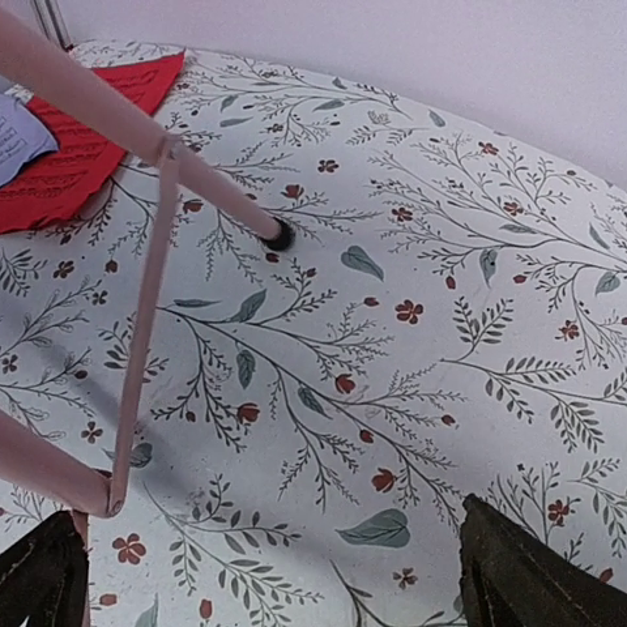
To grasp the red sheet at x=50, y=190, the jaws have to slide left.
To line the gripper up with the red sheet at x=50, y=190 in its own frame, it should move 18.8 centimetres to the left and 3.4 centimetres up.
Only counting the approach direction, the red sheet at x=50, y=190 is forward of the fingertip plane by 30.0 centimetres.
